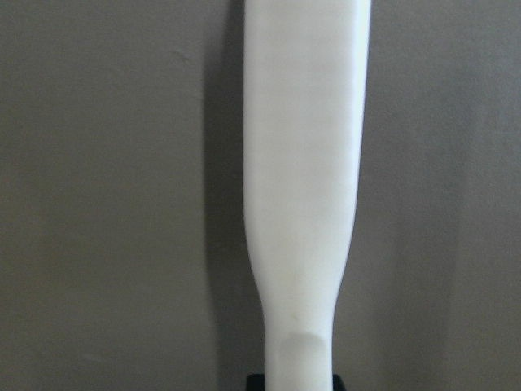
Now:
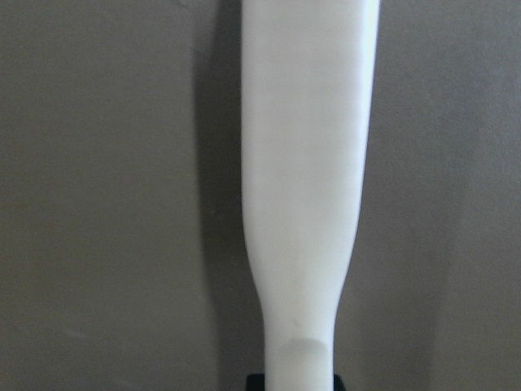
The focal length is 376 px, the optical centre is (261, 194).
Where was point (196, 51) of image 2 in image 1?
[199, 100]
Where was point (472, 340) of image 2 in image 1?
[463, 358]
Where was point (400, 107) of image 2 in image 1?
[389, 145]
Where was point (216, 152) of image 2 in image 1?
[220, 190]
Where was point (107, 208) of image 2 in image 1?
[120, 244]
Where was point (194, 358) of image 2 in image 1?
[203, 378]
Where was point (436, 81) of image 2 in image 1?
[422, 120]
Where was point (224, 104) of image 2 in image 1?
[225, 147]
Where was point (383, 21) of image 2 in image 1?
[371, 67]
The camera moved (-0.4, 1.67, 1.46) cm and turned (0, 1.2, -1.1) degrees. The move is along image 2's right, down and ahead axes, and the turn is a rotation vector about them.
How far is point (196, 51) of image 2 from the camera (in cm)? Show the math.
Match in image 1: (199, 100)
Lens distortion: small
With the camera's turn undone = (199, 100) rotated by (0, -1.2, 1.1) degrees = (193, 98)
Disparity in y = 98 - 51 = 47 px
Pixels from centre = 98 - 194 = -96 px
Depth = (focal length · move down - pixels from centre · move ahead) / disparity = (376 · 1.67 - (-96) · 1.46) / 47 = (627.92 - (-140.16)) / 47 = 768.08 / 47 = 16.3 cm
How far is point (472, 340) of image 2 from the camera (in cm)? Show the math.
Match in image 1: (463, 358)
Lens distortion: small
With the camera's turn undone = (463, 358) rotated by (0, -1.2, 1.1) degrees = (450, 360)
Disparity in x = 450 - 472 = -22 px
Pixels from centre = 450 - 261 = 189 px
Depth = (focal length · move right - pixels from centre · move ahead) / disparity = (376 · (-0.4) - 189 · 1.46) / (-22) = (-150.4 - 275.94) / (-22) = -426.34 / (-22) = 19.4 cm
